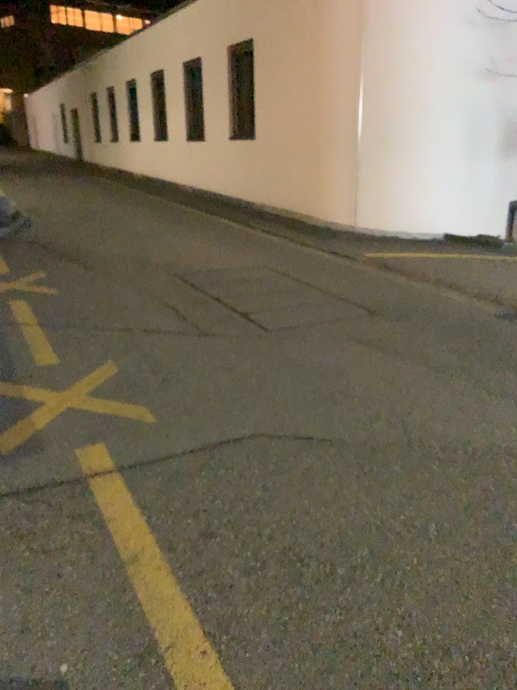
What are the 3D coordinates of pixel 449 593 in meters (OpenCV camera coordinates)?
(0.69, 0.91, 2.07)

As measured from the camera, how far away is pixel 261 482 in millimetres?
2719

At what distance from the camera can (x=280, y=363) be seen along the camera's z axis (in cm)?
411

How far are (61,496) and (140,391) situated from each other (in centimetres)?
112

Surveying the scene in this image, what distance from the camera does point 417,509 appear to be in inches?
99.6

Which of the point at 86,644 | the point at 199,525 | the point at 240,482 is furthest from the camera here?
the point at 240,482

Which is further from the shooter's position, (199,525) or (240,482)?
(240,482)

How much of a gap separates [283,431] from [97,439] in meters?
1.00

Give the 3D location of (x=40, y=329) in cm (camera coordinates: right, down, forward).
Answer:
(-176, -7, 468)

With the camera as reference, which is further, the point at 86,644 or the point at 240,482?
the point at 240,482

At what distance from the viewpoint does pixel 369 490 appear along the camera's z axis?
267 centimetres

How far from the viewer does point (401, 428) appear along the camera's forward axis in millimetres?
3240

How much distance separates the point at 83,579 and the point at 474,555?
148cm

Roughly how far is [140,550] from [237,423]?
113cm

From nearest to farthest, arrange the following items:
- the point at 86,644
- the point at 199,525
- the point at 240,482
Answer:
the point at 86,644, the point at 199,525, the point at 240,482

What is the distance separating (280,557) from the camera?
2.23m

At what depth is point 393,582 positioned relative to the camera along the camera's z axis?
2.12 metres

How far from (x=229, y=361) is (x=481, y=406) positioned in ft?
5.59

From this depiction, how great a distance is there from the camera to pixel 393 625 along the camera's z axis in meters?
1.93

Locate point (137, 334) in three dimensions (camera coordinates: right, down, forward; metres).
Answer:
(-0.96, -0.03, 4.61)

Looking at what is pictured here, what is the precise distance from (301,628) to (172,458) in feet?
3.94

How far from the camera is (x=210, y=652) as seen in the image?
182 cm
